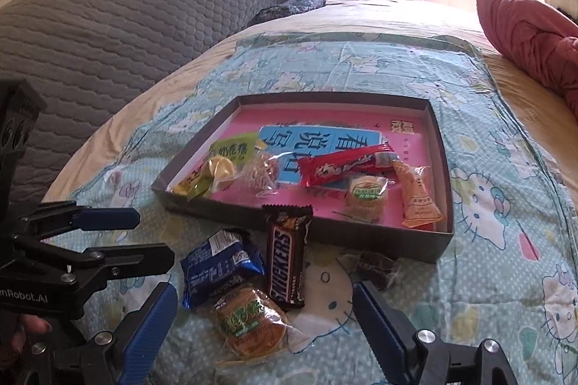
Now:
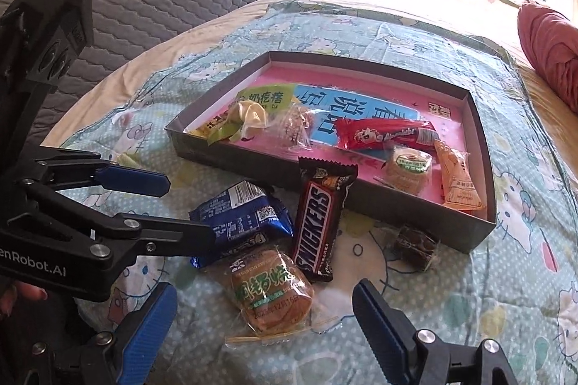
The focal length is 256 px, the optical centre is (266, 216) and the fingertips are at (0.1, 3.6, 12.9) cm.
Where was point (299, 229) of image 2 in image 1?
[270, 267]
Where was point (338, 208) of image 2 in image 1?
[300, 244]
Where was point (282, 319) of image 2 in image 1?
[259, 344]
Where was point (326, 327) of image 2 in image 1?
[302, 347]
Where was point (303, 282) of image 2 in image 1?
[276, 311]
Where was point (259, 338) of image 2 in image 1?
[243, 361]
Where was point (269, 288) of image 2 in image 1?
[247, 320]
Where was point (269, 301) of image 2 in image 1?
[248, 330]
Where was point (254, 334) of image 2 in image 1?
[239, 358]
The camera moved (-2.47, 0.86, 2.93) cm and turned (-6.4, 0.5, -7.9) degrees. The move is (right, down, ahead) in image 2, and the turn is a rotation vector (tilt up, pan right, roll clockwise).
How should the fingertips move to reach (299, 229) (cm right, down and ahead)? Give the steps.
In image 1: (270, 267)
Lens distortion: small
Corrected for the turn = (270, 267) rotated by (6.4, -0.5, 7.9) degrees = (263, 238)
Shift in x = 263 - 299 = -36 px
Pixels from centre = 263 - 266 = -3 px
Depth = (focal length × move right - pixels from centre × move ahead) / shift = (256 × (-2.47) - (-3) × 2.93) / (-36) = (-632.32 - (-8.79)) / (-36) = -623.53 / (-36) = 17.3 cm
Right of the camera = (x - centre x) × depth / focal length = (299 - 266) × 17.3 / 256 = 2.2 cm
Down from the camera = (y - centre y) × depth / focal length = (229 - 216) × 17.3 / 256 = 0.9 cm
Offset = (right, down, depth) - fingertips = (2.2, 0.9, 17.3) - (0.1, 3.6, 12.9) = (2.1, -2.7, 4.4) cm
Would the fingertips close on that exact spot? no
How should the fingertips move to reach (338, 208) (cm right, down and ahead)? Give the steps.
In image 1: (300, 244)
Lens distortion: small
Corrected for the turn = (300, 244) rotated by (6.4, -0.5, 7.9) degrees = (295, 220)
Shift in x = 295 - 338 = -43 px
Pixels from centre = 295 - 266 = 29 px
Depth = (focal length × move right - pixels from centre × move ahead) / shift = (256 × (-2.47) - 29 × 2.93) / (-43) = (-632.32 - 84.97) / (-43) = -717.29 / (-43) = 16.7 cm
Right of the camera ≈ 4.9 cm
Down from the camera ≈ -0.5 cm
Offset = (right, down, depth) - fingertips = (4.9, -0.5, 16.7) - (0.1, 3.6, 12.9) = (4.8, -4.1, 3.8) cm
Would the fingertips close on that exact spot? no
